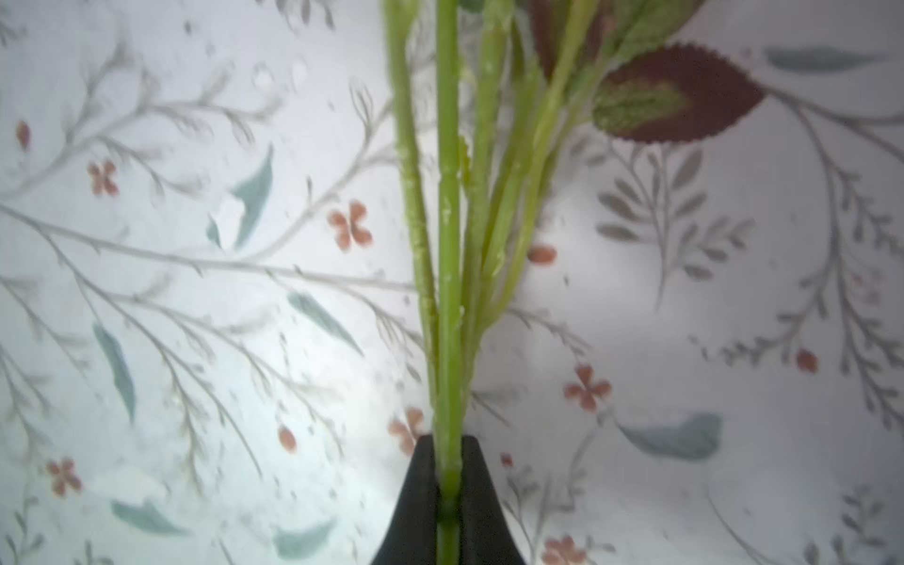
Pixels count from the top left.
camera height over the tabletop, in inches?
Approx. 3.7 inches.

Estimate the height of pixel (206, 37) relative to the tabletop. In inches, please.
Approx. 0.0 inches.

